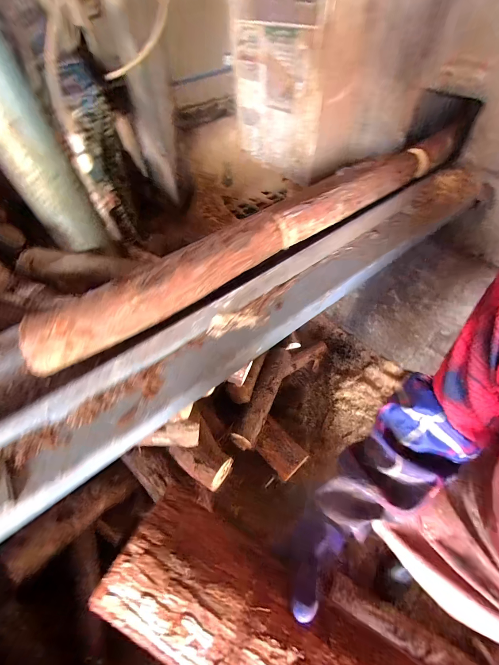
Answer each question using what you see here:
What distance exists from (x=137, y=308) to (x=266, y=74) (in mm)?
940

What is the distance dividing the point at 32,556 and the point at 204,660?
0.701 m

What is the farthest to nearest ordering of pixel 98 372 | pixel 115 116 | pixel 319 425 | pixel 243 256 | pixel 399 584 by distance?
pixel 115 116
pixel 319 425
pixel 399 584
pixel 243 256
pixel 98 372

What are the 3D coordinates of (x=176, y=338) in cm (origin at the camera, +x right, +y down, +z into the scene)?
(-13.2, 1.1, 49.6)

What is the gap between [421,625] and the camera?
2.847 ft

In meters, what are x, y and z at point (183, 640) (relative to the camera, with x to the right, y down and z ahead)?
(-0.058, 0.268, 0.240)

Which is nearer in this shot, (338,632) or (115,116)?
(338,632)

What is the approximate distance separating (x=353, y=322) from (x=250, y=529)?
3.492 ft

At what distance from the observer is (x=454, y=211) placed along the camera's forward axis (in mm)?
733

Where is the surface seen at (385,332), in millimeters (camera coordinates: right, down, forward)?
(658, -1, 1331)

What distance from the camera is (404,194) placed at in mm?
715

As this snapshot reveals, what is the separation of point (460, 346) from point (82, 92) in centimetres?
283.0

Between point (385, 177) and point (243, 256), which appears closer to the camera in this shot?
point (243, 256)

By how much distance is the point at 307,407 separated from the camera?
1334 mm

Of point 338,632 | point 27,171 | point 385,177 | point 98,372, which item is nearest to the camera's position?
point 338,632

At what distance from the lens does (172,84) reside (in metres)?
2.182

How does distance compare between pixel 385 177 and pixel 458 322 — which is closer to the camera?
pixel 385 177

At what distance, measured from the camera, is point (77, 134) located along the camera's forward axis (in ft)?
2.565

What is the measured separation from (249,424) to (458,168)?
3.396ft

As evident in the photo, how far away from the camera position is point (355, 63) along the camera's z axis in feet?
2.654

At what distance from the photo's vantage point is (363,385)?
1374 millimetres

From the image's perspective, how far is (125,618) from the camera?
24.6 cm

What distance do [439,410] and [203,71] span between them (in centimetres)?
282.8
